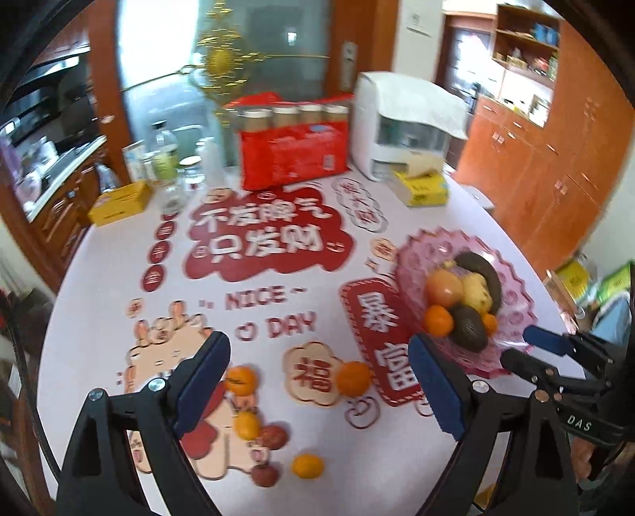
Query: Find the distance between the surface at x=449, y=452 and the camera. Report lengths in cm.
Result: Estimated at 21.9 cm.
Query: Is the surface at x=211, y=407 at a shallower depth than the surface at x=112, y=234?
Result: yep
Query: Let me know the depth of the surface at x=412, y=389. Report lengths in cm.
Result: The depth is 28.4 cm.
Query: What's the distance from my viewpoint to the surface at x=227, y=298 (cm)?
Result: The camera is 36.4 cm from the surface at x=227, y=298.
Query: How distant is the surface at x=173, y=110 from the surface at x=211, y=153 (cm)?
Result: approx 21.7 cm
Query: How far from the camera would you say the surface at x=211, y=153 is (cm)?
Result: Depth: 52.1 cm.
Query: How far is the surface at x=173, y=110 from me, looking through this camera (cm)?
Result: Looks like 49.5 cm.
